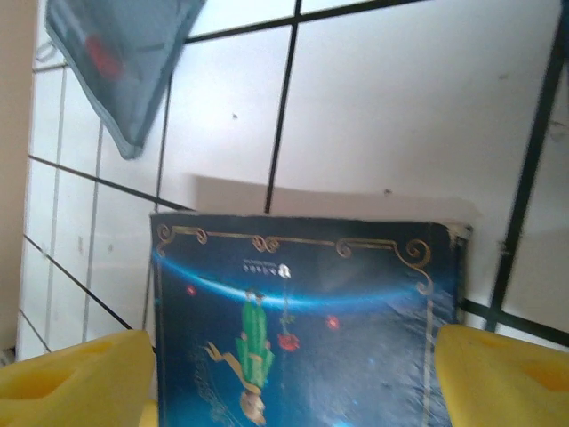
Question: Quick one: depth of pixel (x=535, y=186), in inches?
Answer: Around 3.9 inches.

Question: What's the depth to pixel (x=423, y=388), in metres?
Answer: Estimated at 0.110 metres.

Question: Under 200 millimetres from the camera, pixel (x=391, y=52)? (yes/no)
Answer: yes

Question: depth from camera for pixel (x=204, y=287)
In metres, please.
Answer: Approximately 0.166 metres.

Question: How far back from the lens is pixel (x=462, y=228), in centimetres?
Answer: The camera is 11.2 centimetres from pixel (x=462, y=228).

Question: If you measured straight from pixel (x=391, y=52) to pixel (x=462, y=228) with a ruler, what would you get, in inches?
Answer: Looks like 2.7 inches.

